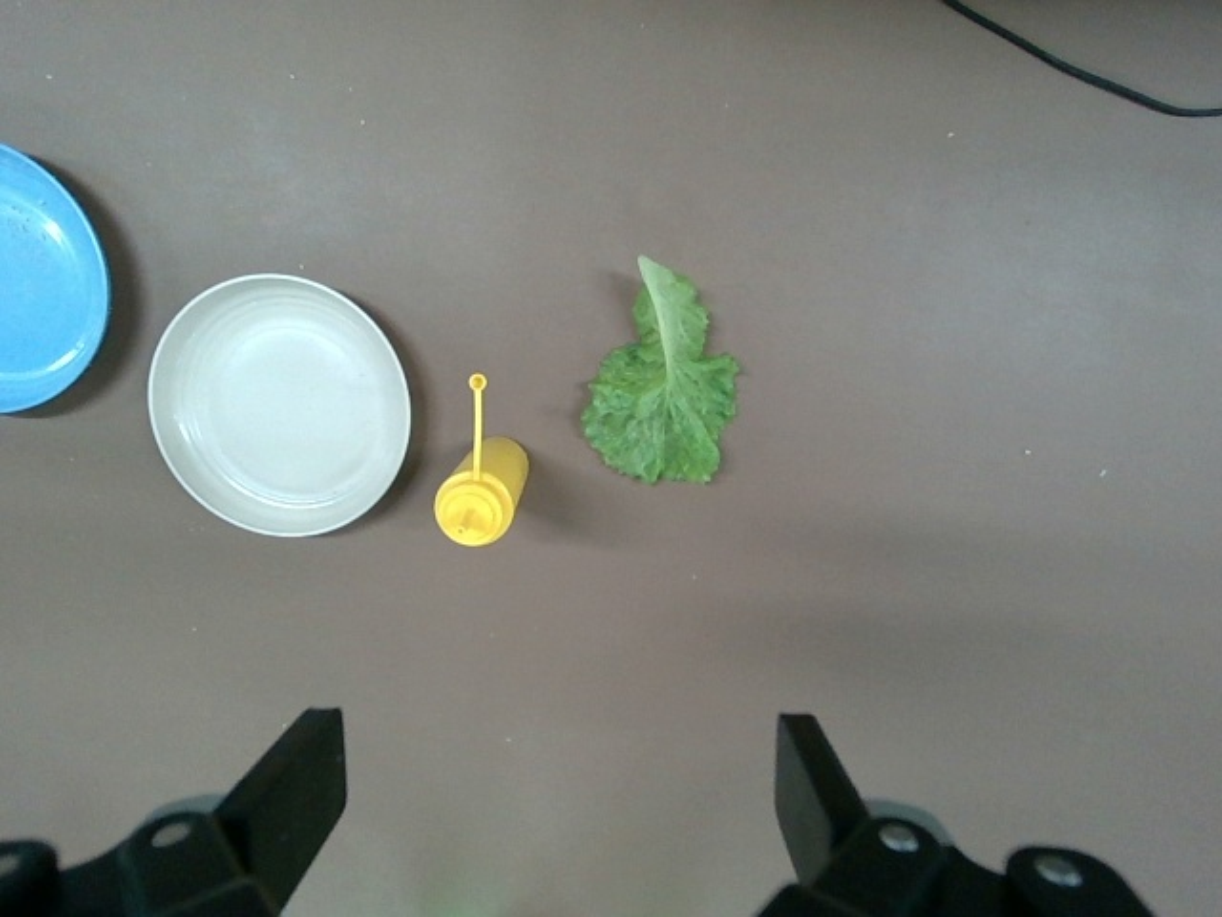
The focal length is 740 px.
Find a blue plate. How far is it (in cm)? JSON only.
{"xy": [52, 266], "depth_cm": 54.4}
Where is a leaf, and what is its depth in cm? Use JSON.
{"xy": [663, 400], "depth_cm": 55.6}
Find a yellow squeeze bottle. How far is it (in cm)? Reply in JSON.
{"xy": [478, 497], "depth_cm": 43.7}
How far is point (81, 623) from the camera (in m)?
0.611
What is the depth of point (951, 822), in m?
0.644
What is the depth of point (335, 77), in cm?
53.4
